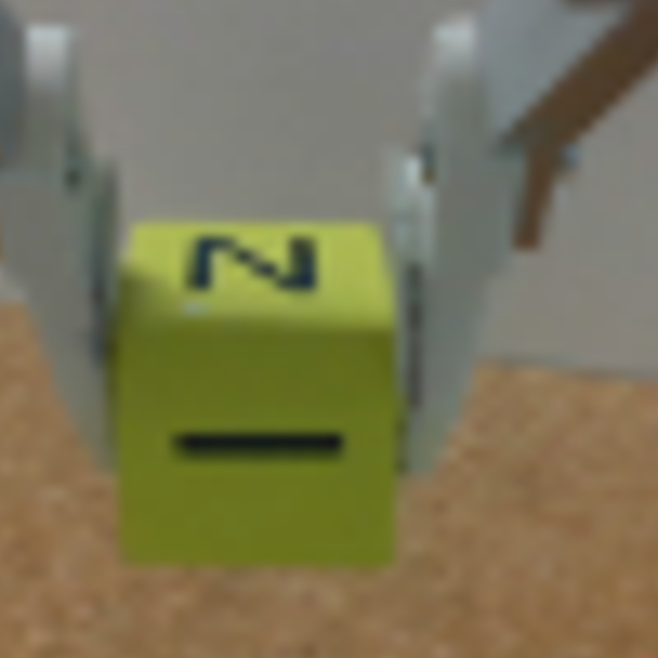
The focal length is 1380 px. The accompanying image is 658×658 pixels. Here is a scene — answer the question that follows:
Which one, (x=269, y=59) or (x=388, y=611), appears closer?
(x=388, y=611)

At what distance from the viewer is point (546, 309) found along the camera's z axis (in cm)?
42.5

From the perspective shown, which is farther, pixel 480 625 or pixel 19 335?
pixel 19 335

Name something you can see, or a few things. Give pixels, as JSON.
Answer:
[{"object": "cube", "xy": [269, 375]}]

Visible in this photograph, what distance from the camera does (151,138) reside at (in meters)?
0.411

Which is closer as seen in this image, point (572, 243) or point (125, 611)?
point (125, 611)

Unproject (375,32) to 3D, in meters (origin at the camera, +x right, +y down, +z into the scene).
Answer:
(0.013, -0.082, 0.389)

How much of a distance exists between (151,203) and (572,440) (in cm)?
14.5

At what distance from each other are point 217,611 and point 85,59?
0.550 ft

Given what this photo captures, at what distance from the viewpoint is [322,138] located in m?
0.406

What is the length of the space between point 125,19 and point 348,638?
0.185 meters

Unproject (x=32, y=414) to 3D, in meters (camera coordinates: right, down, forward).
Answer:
(-0.084, 0.024, 0.390)

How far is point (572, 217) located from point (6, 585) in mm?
194

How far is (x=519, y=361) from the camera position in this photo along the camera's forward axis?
431mm

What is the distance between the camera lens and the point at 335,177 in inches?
16.20

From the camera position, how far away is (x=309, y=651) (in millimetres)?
327

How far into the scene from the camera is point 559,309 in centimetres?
42.4

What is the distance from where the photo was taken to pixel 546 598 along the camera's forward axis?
34.9cm
